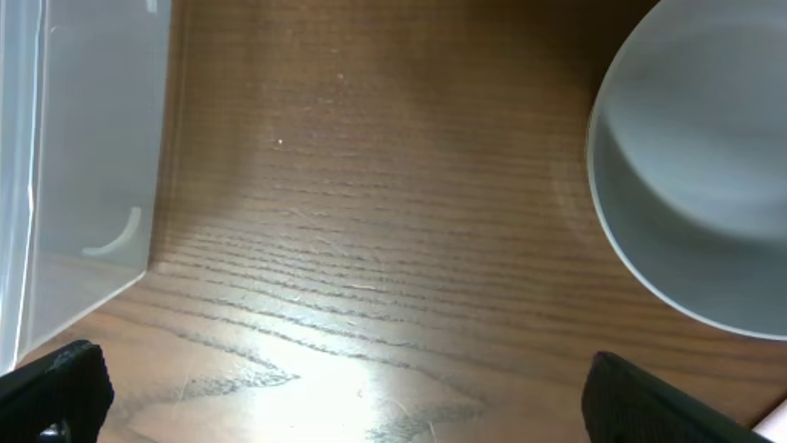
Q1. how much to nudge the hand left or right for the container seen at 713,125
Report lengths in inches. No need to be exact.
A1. 6 inches to the right, roughly.

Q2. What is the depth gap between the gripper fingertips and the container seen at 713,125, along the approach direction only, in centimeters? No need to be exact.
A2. Still 11 centimeters.

